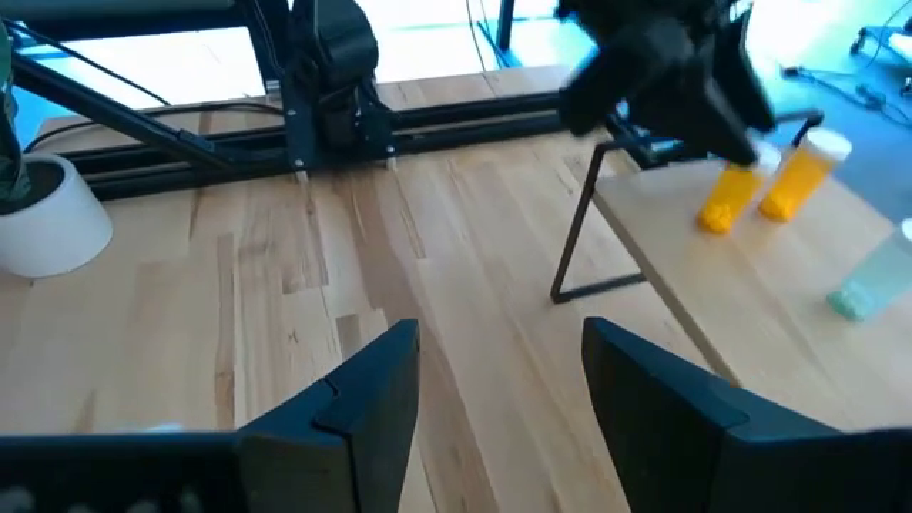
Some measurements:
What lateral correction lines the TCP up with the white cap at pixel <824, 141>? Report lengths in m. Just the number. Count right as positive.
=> 0.216
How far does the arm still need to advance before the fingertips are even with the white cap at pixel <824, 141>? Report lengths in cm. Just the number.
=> 20.2
